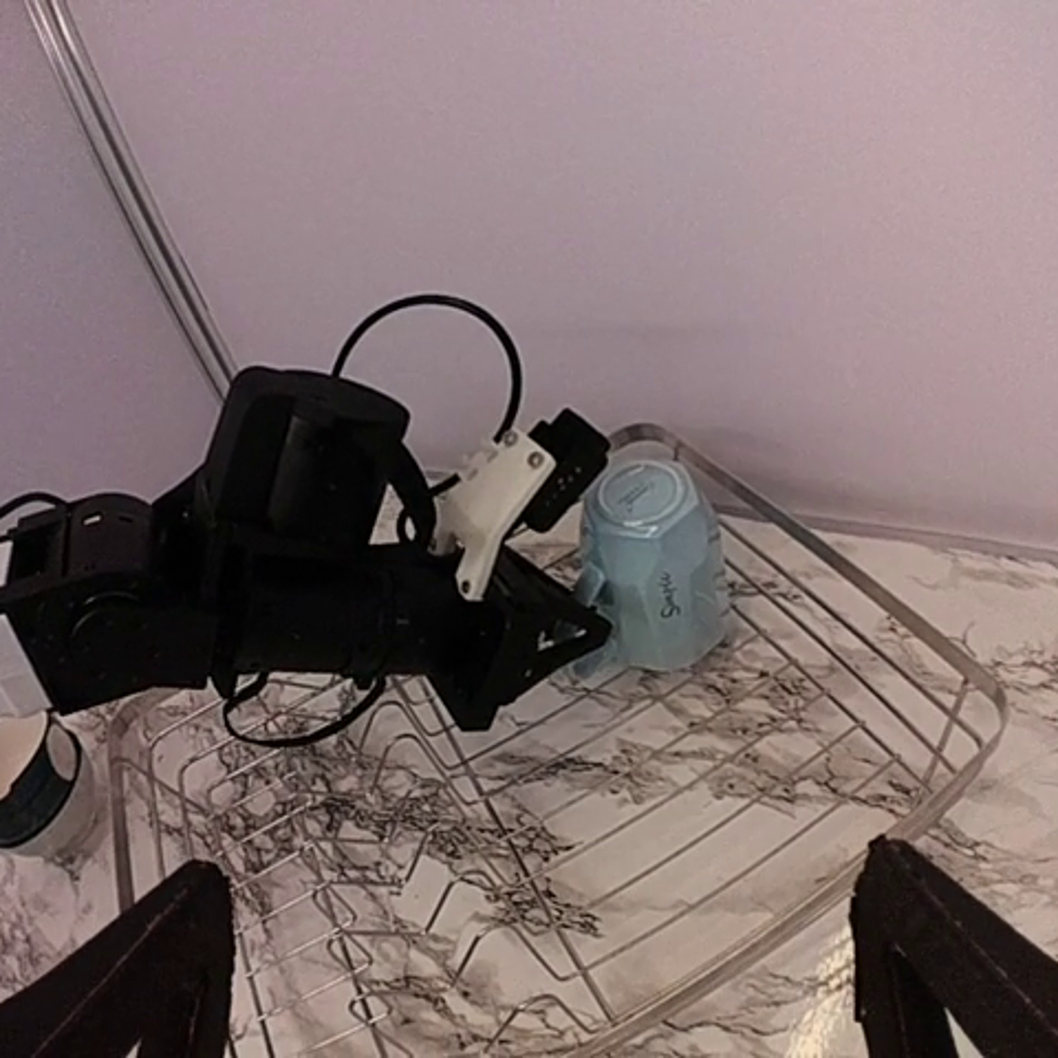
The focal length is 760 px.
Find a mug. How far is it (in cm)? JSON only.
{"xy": [649, 545], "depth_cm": 39.7}
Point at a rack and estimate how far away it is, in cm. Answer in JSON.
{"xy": [527, 887], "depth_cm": 38.6}
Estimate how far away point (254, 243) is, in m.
0.659
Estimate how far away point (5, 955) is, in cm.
41.3
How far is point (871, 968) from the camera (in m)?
0.084
